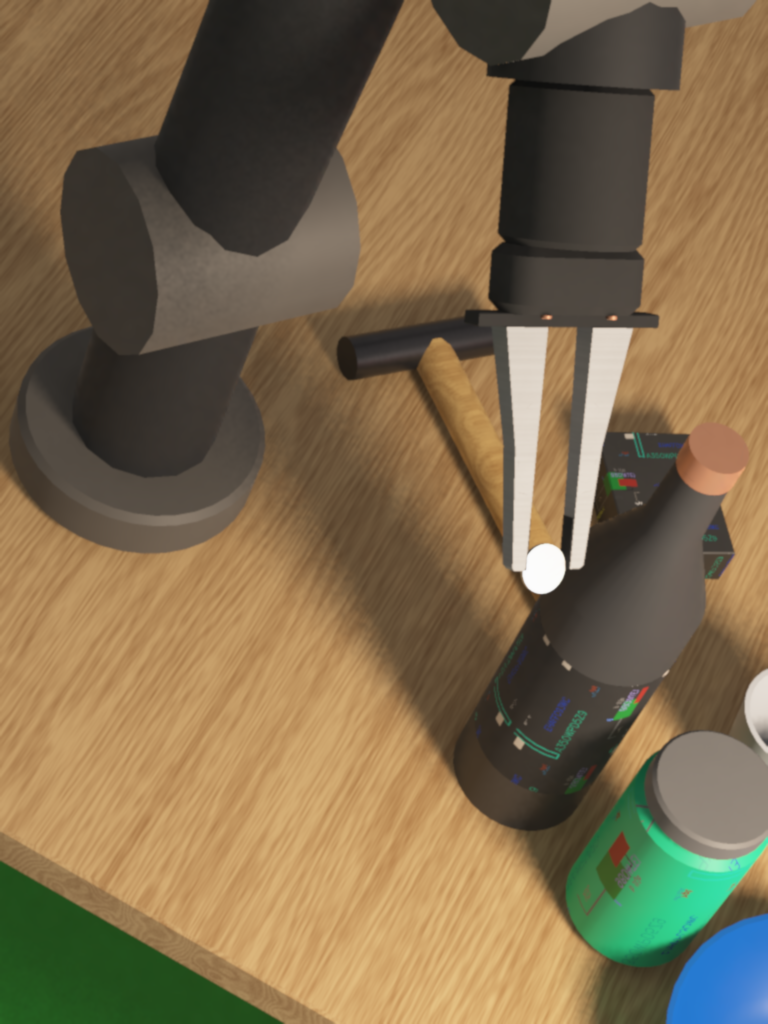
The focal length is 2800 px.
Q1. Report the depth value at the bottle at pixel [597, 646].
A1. 1.4 m or so.

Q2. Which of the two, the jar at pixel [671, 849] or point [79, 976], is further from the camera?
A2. Looks like point [79, 976].

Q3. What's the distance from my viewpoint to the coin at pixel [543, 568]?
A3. That's 1.2 m.

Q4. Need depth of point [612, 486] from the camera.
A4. Depth: 1.6 m.

